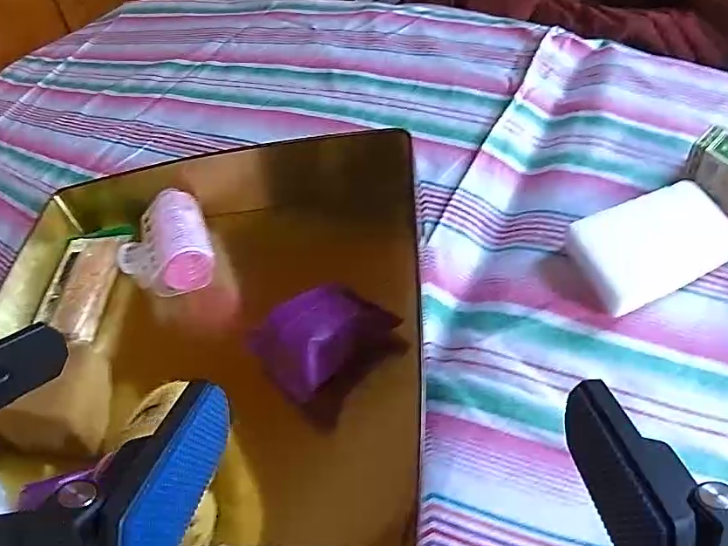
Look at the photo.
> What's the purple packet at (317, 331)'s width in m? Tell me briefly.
roughly 0.043 meters
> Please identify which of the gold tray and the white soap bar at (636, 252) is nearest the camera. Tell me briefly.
It looks like the white soap bar is nearer.
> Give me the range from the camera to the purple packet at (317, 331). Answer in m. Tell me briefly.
Roughly 0.251 meters from the viewpoint.
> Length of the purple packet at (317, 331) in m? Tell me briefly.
0.061 meters.
